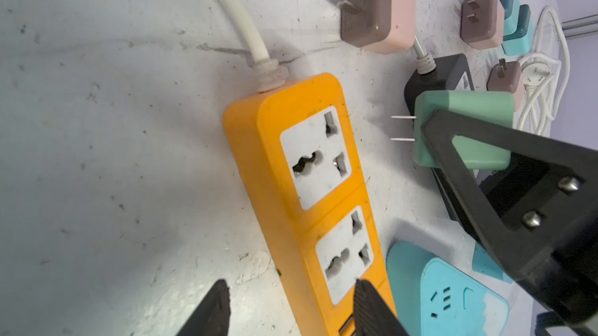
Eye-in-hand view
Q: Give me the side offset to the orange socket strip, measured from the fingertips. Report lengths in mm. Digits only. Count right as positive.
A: -13
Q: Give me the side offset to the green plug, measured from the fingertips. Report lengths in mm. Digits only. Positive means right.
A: 105
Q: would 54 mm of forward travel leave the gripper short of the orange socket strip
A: nope
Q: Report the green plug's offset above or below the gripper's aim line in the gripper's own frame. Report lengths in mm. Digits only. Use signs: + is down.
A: -41
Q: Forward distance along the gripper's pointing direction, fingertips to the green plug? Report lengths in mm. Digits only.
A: 73
